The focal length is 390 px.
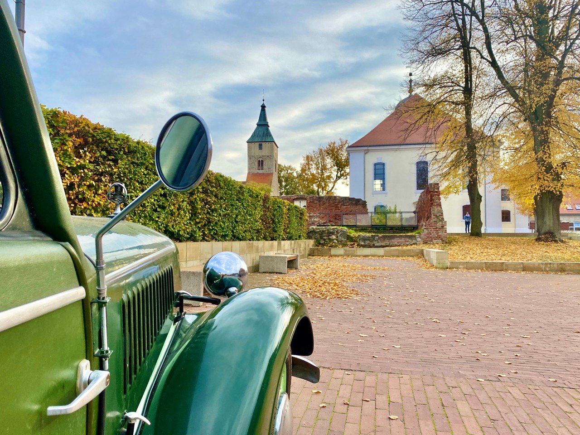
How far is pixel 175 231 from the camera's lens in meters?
7.50

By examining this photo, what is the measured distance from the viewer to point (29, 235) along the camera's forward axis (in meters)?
0.86

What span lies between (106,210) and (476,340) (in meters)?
5.35

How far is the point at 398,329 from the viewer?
553 cm

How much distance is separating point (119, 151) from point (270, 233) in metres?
8.70

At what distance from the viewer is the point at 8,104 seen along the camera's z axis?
809 mm

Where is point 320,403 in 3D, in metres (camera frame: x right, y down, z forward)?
(0.25, 1.55, 3.28)

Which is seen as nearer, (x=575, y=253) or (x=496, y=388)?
(x=496, y=388)

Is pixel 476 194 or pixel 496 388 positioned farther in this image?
pixel 476 194

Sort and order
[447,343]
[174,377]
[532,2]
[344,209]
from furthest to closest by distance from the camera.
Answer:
[344,209] → [532,2] → [447,343] → [174,377]

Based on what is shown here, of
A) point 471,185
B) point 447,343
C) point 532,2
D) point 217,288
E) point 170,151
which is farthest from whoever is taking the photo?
point 471,185

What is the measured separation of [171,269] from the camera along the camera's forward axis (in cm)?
230

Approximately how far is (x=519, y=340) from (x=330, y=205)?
25795 millimetres

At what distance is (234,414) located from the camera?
1.32 m

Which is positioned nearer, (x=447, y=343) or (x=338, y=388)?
(x=338, y=388)

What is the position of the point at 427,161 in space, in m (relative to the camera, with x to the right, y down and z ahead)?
(12.42, -5.11, 35.69)

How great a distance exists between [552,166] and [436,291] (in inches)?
524

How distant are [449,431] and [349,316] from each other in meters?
3.55

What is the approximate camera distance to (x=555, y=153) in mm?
18031

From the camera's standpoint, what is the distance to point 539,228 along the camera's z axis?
1903 centimetres

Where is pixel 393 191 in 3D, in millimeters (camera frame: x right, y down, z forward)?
(9466, -2372, 35844)

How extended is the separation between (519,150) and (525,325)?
16921 millimetres

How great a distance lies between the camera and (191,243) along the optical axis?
26.5 feet
